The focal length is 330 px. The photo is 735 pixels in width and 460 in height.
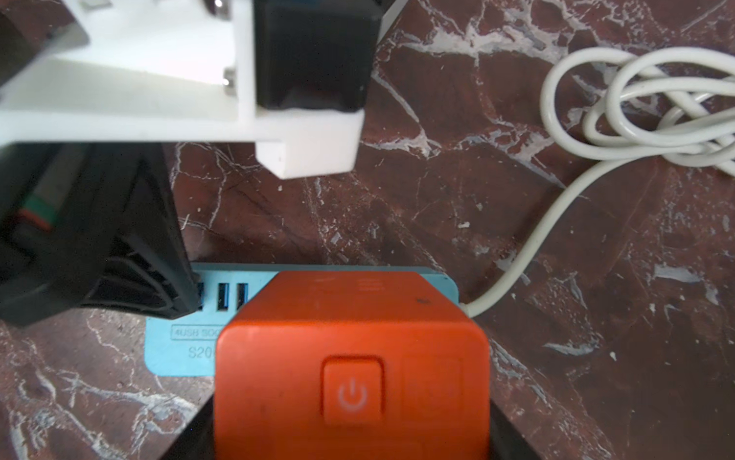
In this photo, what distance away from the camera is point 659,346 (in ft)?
0.765

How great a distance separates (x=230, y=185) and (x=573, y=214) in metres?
0.220

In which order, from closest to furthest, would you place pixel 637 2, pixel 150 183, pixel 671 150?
pixel 150 183 < pixel 671 150 < pixel 637 2

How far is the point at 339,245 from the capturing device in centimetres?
20.4

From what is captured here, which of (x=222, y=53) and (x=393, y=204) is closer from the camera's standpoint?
(x=222, y=53)

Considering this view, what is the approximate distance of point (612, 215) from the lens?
229mm

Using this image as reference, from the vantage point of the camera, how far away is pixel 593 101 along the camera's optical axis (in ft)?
0.747

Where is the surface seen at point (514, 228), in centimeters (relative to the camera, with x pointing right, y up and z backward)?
(9.3, 0.2, -21.9)

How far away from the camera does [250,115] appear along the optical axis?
0.080 meters

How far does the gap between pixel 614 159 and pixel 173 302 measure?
0.841ft

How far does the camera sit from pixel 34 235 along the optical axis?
0.065 meters

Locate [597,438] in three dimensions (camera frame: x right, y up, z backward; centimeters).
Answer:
(14.5, -12.2, -22.7)

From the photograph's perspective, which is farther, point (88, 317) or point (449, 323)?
point (88, 317)

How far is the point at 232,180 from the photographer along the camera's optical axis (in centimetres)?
19.4

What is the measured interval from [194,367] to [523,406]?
19.5 centimetres

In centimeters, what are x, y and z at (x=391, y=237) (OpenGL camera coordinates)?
(1.4, -0.4, -20.8)

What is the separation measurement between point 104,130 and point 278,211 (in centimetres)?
12.9

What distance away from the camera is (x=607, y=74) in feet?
0.751

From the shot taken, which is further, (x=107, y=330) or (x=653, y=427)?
(x=653, y=427)

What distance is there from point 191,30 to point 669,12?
31.5 centimetres

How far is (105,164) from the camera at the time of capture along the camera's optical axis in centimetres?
8.9

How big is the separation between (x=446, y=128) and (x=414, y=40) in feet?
0.188

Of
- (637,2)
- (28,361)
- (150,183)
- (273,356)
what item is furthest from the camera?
(637,2)
